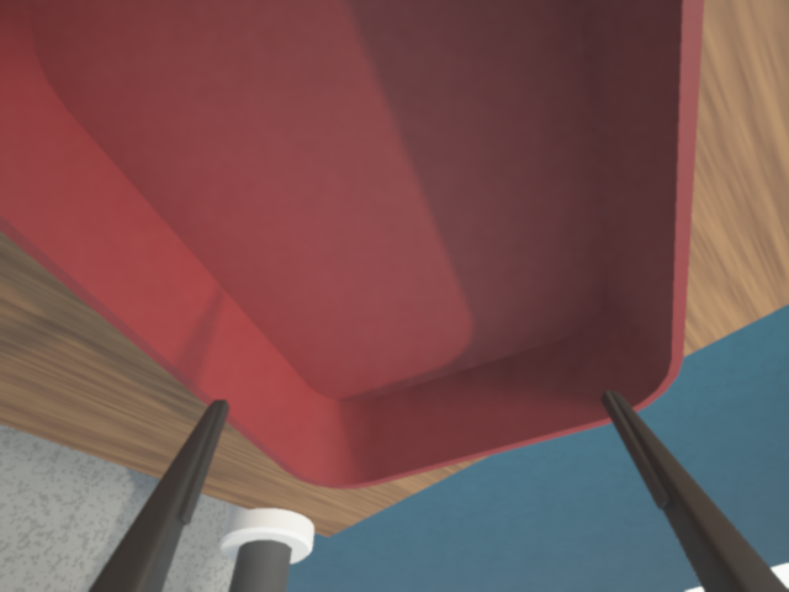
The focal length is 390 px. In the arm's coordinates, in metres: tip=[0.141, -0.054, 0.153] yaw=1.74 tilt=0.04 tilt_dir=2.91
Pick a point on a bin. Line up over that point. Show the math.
Bin: pixel (366, 209)
Going straight down, the gripper lands at: (397, 229)
Offset right in the image ≈ -0.016 m
Offset up in the image ≈ 0.012 m
Image right, in the arm's axes = (cos(yaw), sin(yaw)) = (cos(1.74), sin(1.74)) = (-0.168, 0.986)
Image up, in the arm's axes = (-sin(yaw), cos(yaw)) = (-0.986, -0.168)
Move = offset right × image right + offset up × image up = -0.016 × (-0.168, 0.986) + 0.012 × (-0.986, -0.168) = (-0.009, -0.018) m
New position = tip + move = (0.141, -0.054) + (-0.009, -0.018) = (0.132, -0.072) m
Length of the move = √((-0.009)² + (-0.018)²) = 0.02012 m
Lined up before moving (within 0.02 m)? 0.02012 ≥ 0.02, so no
